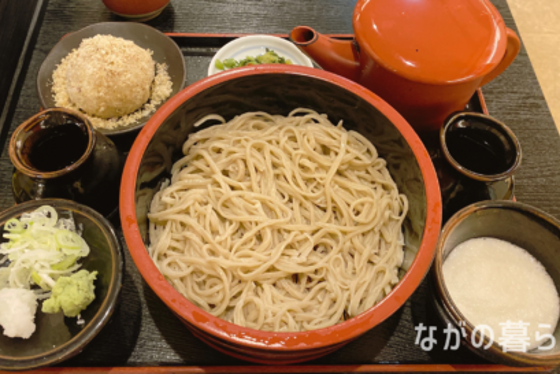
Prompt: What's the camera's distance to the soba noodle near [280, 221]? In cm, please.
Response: 32.0 cm.

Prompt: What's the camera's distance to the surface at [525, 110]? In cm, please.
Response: 42.5 cm.

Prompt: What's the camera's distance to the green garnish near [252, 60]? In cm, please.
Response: 42.9 cm.

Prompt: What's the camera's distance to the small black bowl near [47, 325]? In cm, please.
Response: 30.1 cm.

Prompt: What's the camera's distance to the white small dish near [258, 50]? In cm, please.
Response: 45.1 cm.

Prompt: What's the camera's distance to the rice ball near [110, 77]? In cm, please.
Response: 38.4 cm.

